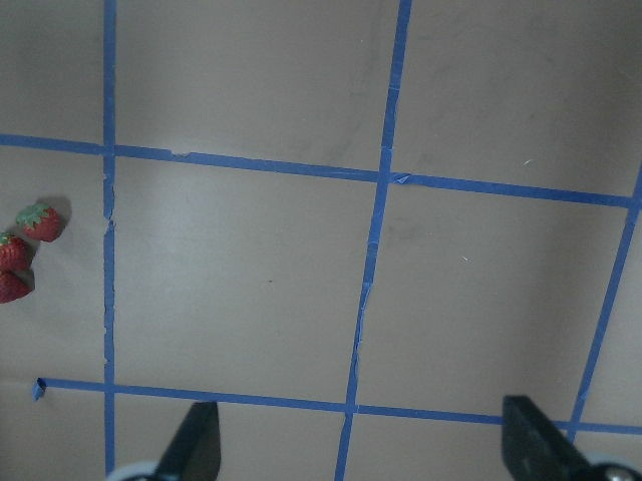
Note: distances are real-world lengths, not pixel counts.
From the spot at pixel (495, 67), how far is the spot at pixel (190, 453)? 38.8 cm
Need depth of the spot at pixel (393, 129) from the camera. 40.6 cm
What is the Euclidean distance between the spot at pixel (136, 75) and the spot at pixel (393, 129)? 22.3 cm
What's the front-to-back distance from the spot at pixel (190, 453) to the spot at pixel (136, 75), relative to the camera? 27.7 cm
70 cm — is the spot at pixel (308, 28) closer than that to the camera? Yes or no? yes
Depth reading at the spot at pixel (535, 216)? 42.8 cm
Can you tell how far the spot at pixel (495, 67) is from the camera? 39.5 cm
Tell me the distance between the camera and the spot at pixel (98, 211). 42.0 cm
